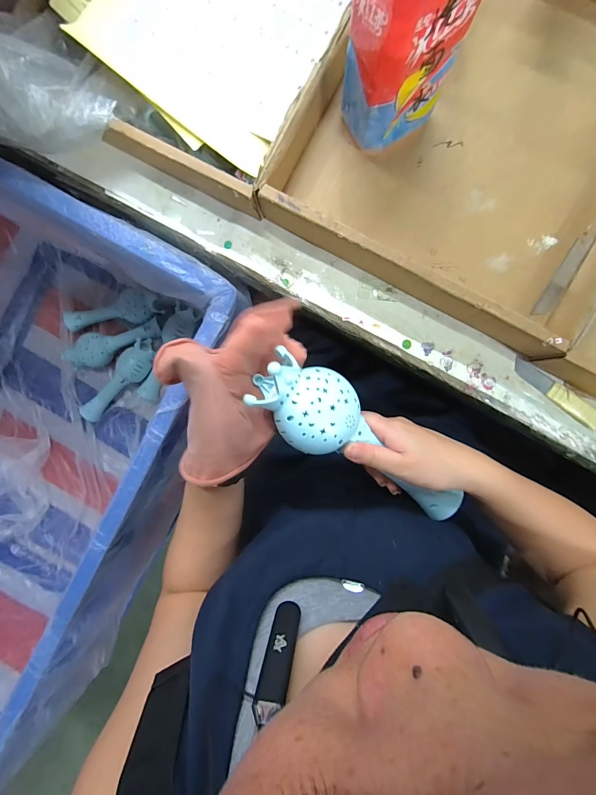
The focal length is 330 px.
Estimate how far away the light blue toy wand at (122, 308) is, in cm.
76.6
